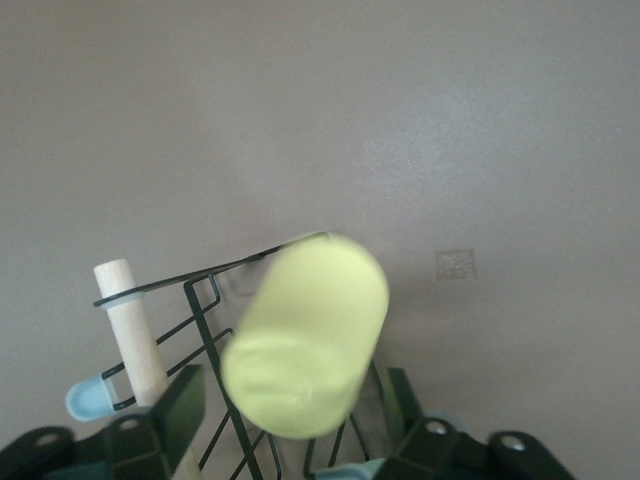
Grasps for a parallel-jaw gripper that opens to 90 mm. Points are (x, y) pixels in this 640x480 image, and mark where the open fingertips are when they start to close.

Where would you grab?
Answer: [[224, 320], [393, 346]]

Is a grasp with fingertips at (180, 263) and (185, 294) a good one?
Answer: Yes

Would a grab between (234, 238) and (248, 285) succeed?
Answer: No

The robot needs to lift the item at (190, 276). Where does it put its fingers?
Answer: [[204, 247], [217, 293]]

